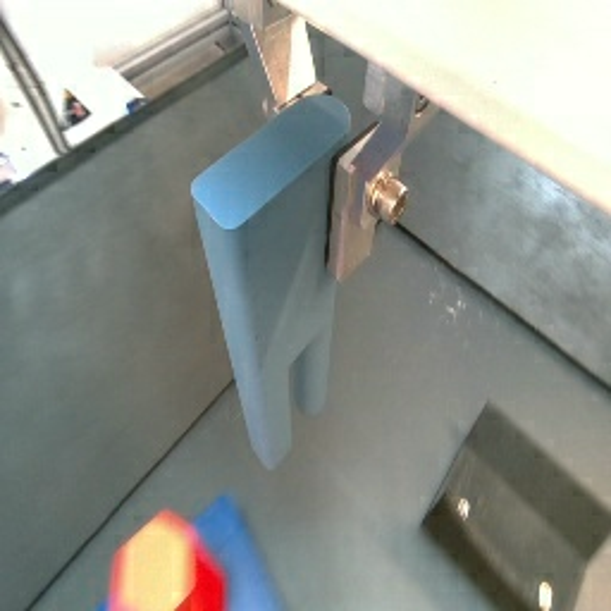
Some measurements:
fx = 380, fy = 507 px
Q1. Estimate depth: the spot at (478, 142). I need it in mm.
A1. Roughly 457 millimetres

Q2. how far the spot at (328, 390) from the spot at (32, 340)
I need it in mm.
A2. Roughly 274 millimetres

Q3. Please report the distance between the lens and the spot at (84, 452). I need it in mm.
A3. Roughly 327 millimetres

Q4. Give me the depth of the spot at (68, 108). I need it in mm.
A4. Roughly 430 millimetres

